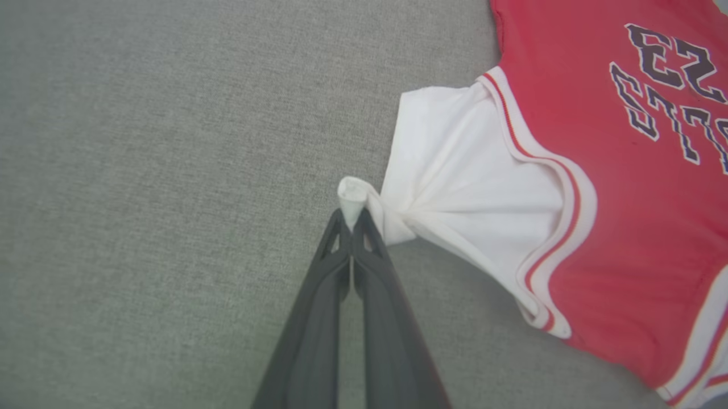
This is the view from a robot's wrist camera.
[request] Determine whether the white sleeve at 466,181 is located at a distance greater than 30 centimetres from the camera.
[reply] no
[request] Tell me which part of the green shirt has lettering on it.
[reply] The shirt is red, not green, and its dark lettering is on the body of the shirt.
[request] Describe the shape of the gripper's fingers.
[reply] They are long and taper to narrow tips.
[request] Which has the lower depth value, the point at 577,392 or the point at 257,40?
[reply] the point at 577,392
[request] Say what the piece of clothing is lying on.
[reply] It is lying on a grey, fabric-like surface.
[request] So how far away from us is the point at 194,332 in this picture?
[reply] 11.9 centimetres
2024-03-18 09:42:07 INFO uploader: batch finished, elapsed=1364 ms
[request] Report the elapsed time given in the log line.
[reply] 1364 ms
